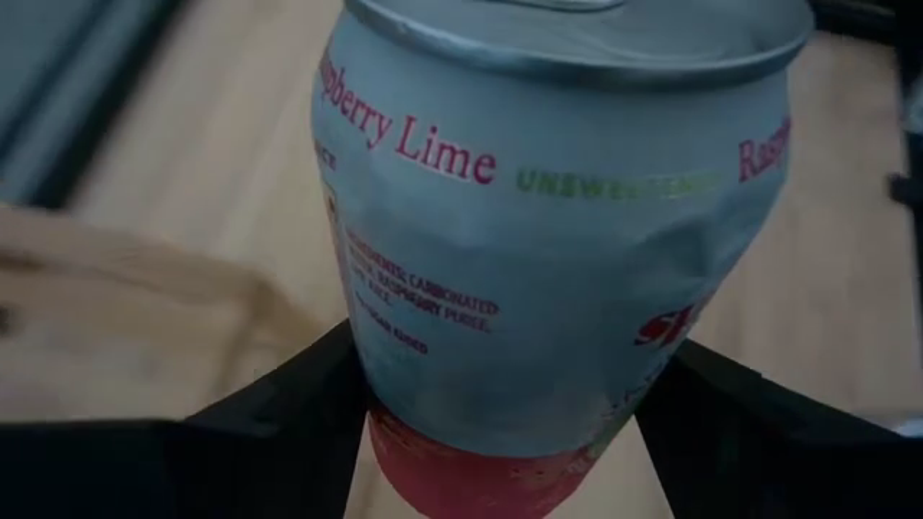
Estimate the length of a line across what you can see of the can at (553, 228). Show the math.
True span ≈ 5.5 cm
Endpoints: (333, 228), (759, 228)
Span in the image = 759 - 333 = 426 px
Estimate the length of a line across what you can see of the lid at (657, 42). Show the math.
True span ≈ 4.3 cm
Endpoints: (404, 42), (804, 42)
Span in the image = 804 - 404 = 400 px
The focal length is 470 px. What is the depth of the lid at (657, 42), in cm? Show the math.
Distance from the camera = focal length × true span / span in the image = 470 × 4.3 / 400 = 5.1 cm
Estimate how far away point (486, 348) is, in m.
0.062
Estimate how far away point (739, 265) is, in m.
0.400
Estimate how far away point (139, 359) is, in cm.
33.9
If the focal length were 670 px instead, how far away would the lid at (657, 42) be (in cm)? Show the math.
Distance from the camera = focal length × true span / span in the image = 670 × 4.3 / 400 = 7.2 cm
